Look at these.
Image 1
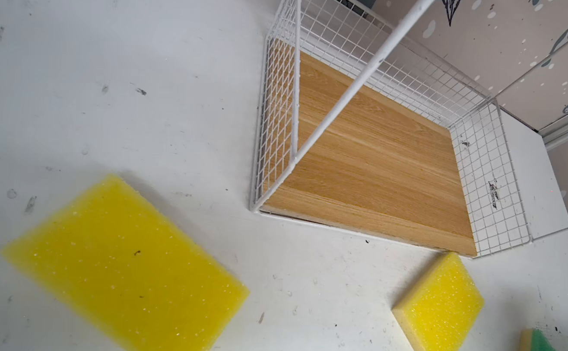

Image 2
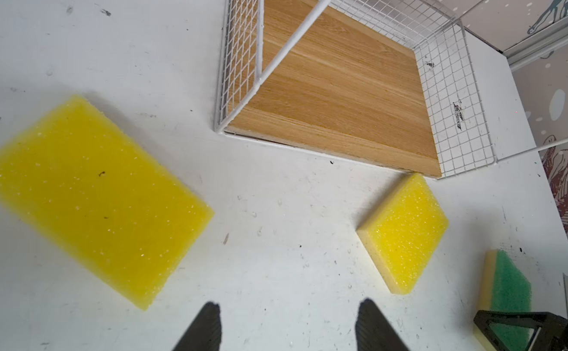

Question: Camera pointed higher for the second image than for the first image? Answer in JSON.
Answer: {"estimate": "no"}

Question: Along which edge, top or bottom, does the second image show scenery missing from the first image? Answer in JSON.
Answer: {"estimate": "bottom"}

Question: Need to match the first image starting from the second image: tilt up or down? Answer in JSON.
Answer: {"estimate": "up"}

